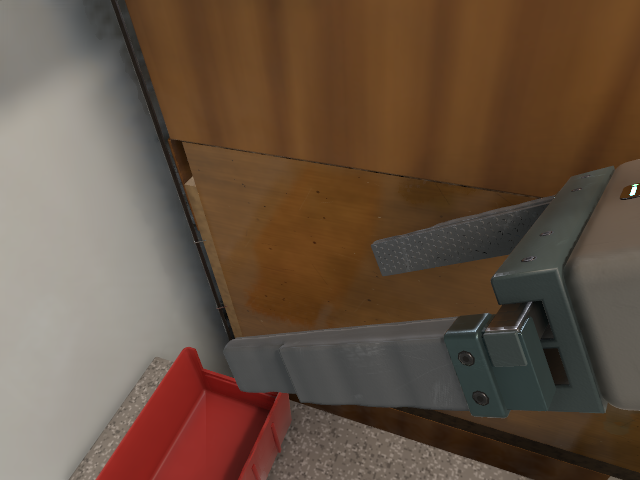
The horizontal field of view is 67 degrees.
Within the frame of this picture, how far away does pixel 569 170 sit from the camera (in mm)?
280

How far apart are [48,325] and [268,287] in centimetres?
19.1

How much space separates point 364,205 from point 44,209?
0.812 ft

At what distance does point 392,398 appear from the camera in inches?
6.40

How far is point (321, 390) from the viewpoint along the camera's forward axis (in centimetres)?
18.2

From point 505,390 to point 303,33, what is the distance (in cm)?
22.8

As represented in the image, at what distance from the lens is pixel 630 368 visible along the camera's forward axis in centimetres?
12.9

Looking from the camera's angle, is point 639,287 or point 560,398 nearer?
point 639,287

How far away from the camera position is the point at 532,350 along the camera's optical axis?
0.430ft

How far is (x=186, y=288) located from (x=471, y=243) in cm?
39.6

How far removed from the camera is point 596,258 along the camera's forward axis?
128 millimetres

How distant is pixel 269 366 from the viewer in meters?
0.204

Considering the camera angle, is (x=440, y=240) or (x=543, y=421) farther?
(x=543, y=421)

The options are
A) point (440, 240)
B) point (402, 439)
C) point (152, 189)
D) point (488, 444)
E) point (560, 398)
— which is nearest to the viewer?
point (560, 398)

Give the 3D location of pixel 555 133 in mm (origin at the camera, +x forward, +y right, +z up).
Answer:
(268, 132, 60)

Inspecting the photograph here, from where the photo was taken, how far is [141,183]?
470 millimetres

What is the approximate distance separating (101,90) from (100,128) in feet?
0.103

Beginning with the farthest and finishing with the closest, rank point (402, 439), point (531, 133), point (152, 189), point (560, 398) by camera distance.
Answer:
point (152, 189), point (402, 439), point (531, 133), point (560, 398)

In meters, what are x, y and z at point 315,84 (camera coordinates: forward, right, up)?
(0.302, -0.003, 0.098)

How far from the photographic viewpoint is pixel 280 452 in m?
0.447

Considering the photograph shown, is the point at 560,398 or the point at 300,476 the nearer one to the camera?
the point at 560,398

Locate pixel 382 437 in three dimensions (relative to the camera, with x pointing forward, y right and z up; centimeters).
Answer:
(45.9, 6.0, -18.9)
